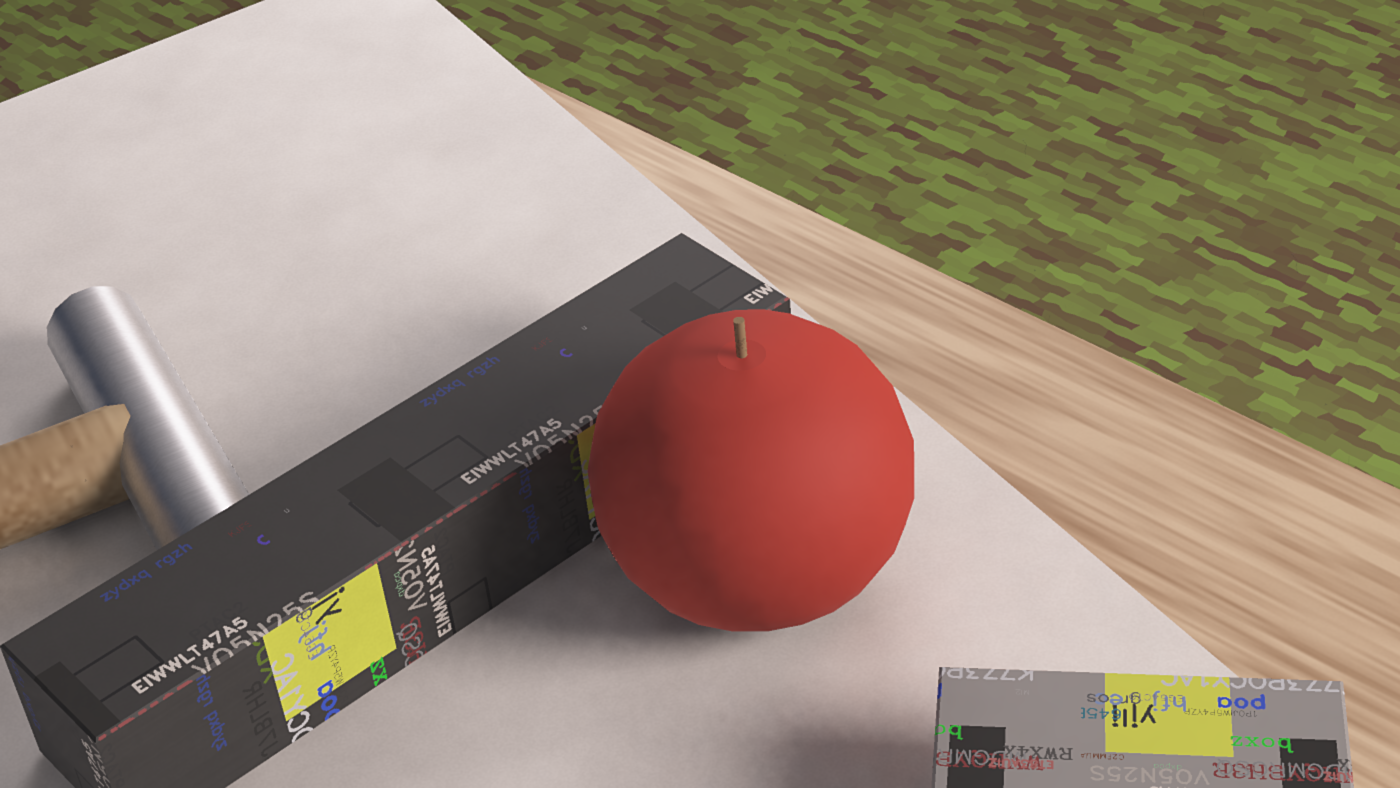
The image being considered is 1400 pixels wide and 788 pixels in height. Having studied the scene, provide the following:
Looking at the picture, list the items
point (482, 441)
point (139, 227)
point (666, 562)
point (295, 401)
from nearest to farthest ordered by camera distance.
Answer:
point (666, 562)
point (482, 441)
point (295, 401)
point (139, 227)

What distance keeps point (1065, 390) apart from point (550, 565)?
14.7 centimetres

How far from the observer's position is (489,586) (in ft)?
1.961

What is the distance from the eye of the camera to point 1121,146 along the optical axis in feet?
5.964

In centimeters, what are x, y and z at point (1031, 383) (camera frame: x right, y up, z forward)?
(8.8, 0.3, 65.2)

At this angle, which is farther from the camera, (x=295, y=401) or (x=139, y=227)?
(x=139, y=227)

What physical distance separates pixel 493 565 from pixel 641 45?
1.417 meters

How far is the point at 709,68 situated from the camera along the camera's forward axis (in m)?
1.941

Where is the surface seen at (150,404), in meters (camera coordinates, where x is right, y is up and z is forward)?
(-0.142, -0.003, 0.632)

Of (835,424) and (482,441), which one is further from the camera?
(482,441)

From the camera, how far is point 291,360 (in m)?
0.684

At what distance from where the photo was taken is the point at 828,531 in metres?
0.549

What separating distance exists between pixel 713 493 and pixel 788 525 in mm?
18

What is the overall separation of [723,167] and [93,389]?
3.992 feet

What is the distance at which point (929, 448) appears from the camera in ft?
2.086

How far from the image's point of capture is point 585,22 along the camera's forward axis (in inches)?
79.04

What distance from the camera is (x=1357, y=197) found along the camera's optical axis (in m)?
1.749
